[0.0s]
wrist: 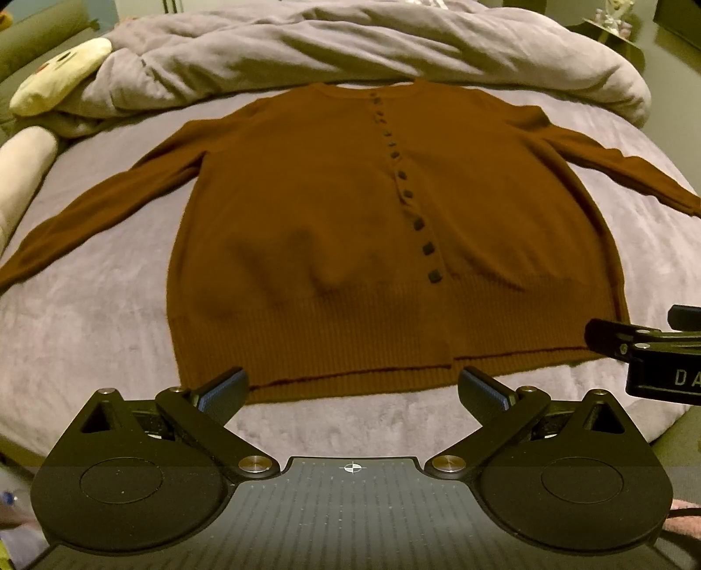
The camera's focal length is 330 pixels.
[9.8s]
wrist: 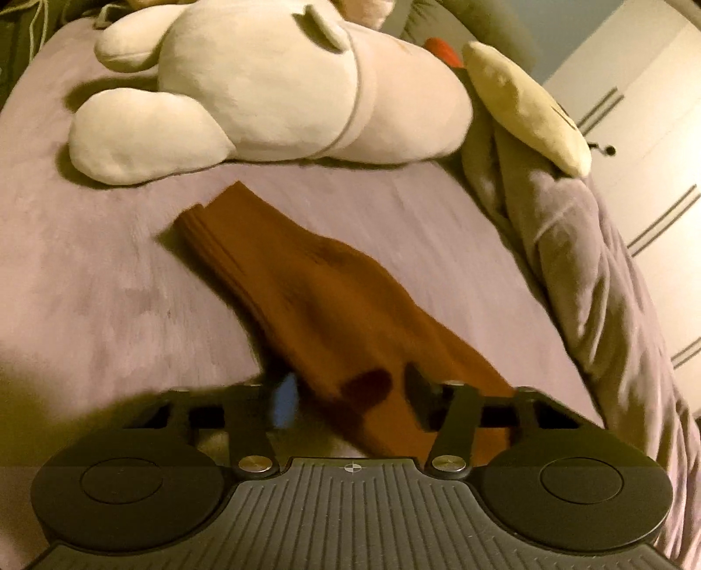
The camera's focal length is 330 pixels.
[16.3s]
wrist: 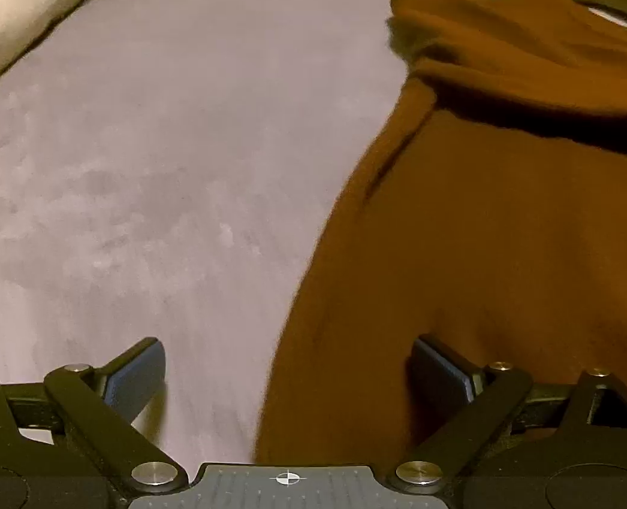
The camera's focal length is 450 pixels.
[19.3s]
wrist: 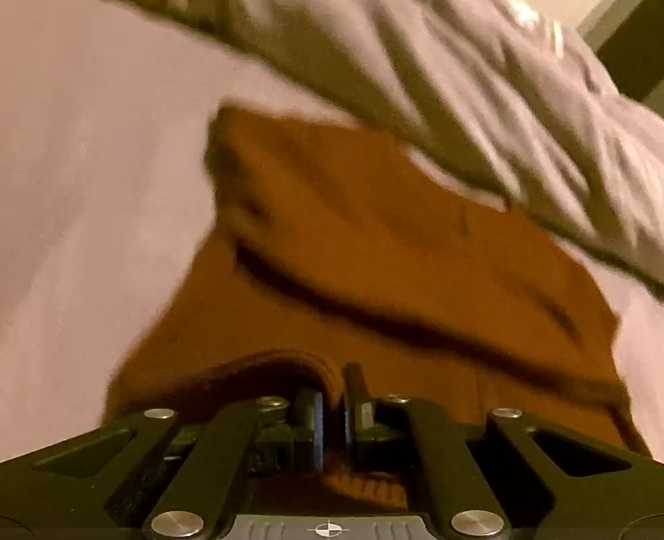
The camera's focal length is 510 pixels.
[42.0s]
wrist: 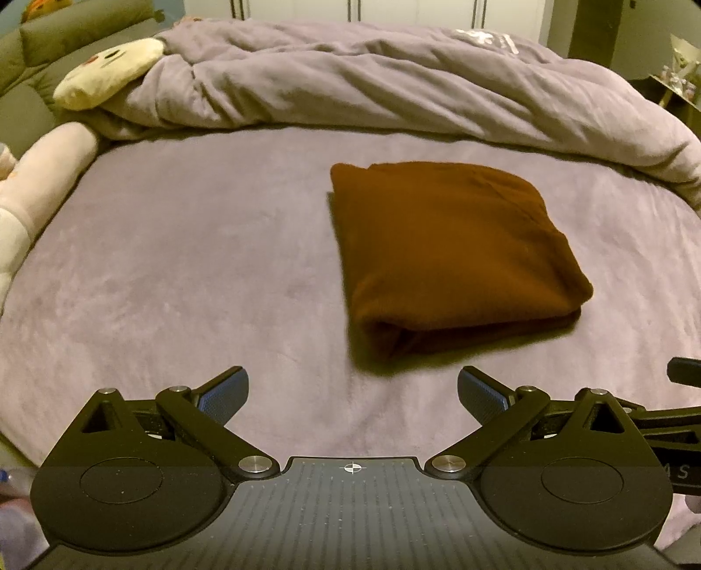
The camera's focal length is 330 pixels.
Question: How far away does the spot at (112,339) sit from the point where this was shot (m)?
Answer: 0.268 m

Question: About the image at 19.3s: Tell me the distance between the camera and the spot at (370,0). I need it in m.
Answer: 0.487 m

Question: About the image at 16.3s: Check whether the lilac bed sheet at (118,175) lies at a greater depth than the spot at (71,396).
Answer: yep

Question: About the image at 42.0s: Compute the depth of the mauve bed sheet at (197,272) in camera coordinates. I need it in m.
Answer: 0.325 m

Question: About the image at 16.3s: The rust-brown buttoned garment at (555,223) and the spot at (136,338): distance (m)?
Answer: 0.190 m

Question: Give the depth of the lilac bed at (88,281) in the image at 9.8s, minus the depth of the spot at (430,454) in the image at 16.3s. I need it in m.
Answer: 0.048 m

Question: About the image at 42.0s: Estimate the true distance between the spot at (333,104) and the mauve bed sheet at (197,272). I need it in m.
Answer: 0.364 m

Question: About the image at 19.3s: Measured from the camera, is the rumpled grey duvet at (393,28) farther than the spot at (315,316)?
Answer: yep

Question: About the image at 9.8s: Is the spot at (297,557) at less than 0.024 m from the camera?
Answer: nope

